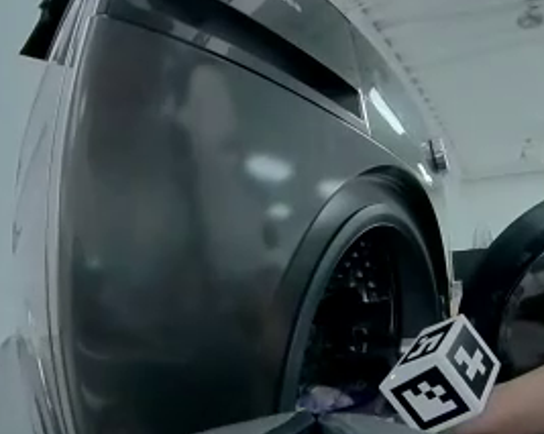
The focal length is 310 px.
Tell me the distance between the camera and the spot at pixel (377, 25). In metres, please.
2.28

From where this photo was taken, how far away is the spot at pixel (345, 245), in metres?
0.24

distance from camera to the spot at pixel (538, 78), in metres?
2.38

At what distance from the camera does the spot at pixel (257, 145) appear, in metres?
0.16

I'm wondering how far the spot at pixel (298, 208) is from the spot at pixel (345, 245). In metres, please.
0.08

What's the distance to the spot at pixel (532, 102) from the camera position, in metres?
2.78

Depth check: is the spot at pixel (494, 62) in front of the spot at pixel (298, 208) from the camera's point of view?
no

